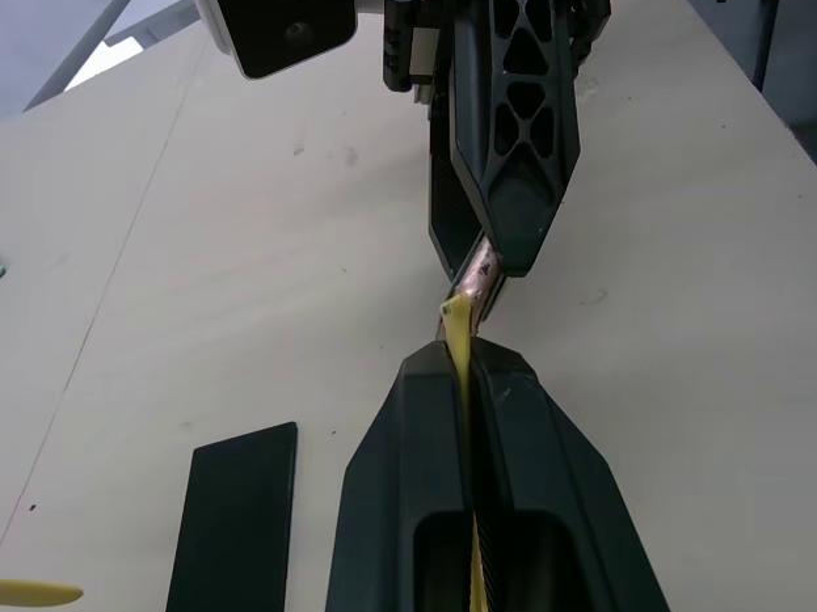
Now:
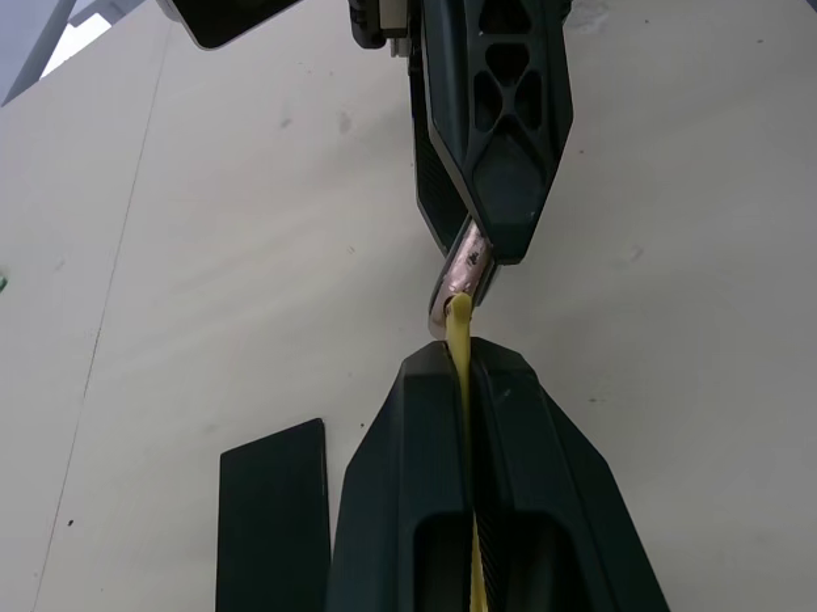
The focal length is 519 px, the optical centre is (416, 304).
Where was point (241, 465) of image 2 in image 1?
[214, 462]
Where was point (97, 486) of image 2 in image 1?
[65, 474]
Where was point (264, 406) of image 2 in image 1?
[242, 408]
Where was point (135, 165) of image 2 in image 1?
[148, 176]
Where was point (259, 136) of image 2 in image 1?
[270, 162]
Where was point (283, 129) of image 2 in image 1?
[295, 157]
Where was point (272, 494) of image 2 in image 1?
[239, 492]
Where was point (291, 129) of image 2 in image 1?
[302, 158]
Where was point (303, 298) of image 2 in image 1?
[293, 311]
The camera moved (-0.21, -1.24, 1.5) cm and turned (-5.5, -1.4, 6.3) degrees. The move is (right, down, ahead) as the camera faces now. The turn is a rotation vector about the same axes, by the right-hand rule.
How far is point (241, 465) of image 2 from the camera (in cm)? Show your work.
Same point in image 1: (214, 462)
Lens distortion: small
With the camera's turn undone = (214, 462) rotated by (5.5, 1.4, -6.3) degrees = (249, 428)
Shift in y = 428 - 465 = -37 px
Pixels from centre = 428 - 304 = 124 px
Depth = (focal length * move down - pixels from centre * move ahead) / shift = (519 * (-1.24) - 124 * 1.5) / (-37) = (-643.56 - 186) / (-37) = -829.56 / (-37) = 22.4 cm
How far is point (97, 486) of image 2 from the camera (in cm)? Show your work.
Same point in image 1: (65, 474)
Lens distortion: small
With the camera's turn undone = (65, 474) rotated by (5.5, 1.4, -6.3) degrees = (110, 453)
Shift in y = 453 - 486 = -33 px
Pixels from centre = 453 - 304 = 149 px
Depth = (focal length * move down - pixels from centre * move ahead) / shift = (519 * (-1.24) - 149 * 1.5) / (-33) = (-643.56 - 223.5) / (-33) = -867.06 / (-33) = 26.3 cm
